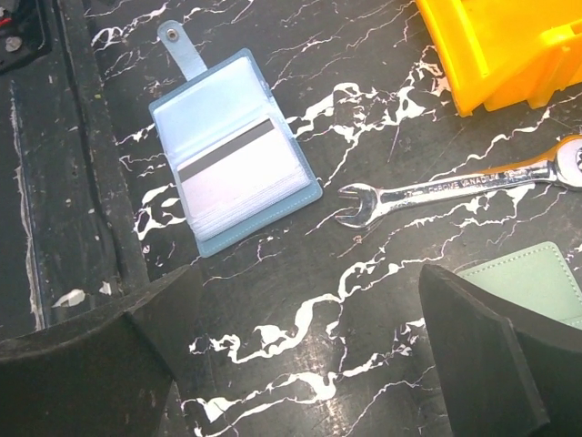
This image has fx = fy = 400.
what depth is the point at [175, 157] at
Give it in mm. approx. 328 mm
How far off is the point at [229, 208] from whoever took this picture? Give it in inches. approx. 11.6 in
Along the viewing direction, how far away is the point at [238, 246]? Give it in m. approx. 0.304 m
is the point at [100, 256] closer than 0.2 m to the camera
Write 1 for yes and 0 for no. 0
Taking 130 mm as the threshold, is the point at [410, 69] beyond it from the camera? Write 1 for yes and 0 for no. 1
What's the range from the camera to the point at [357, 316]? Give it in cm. approx. 26.3 cm
